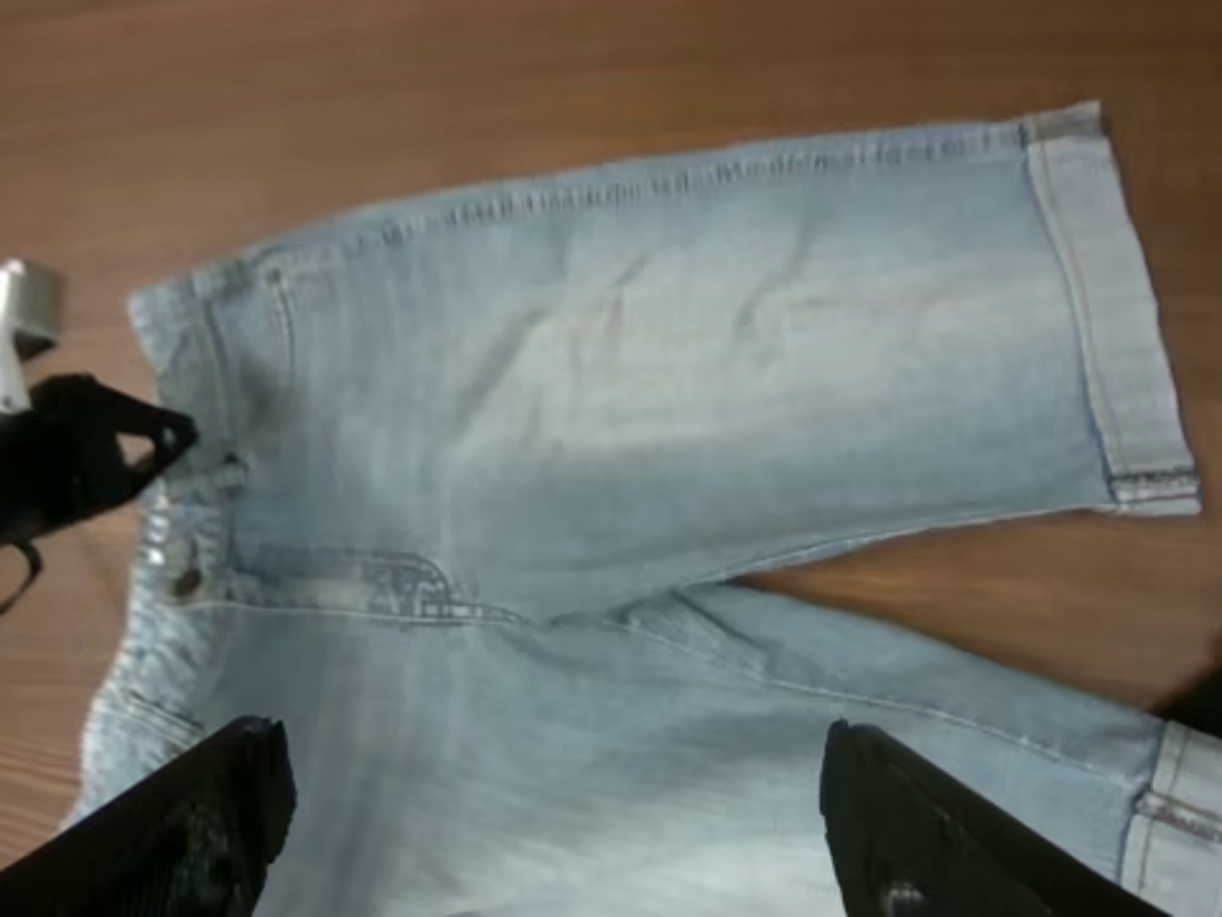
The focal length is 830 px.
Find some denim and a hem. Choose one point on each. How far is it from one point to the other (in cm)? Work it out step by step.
Denim: at (576, 393), depth ≈ 43.8 cm
Hem: at (1067, 164), depth ≈ 40.0 cm
Gap across the image ≈ 26.3 cm
Depth gap = 43.8 - 40.0 = 3.8 cm
Straight-line distance = sqrt(gap across the image^2 + depth gap^2) = sqrt(26.3^2 + 3.8^2) = 26.6 cm
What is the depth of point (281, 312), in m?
0.497
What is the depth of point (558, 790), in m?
0.396
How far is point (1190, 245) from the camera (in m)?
0.379
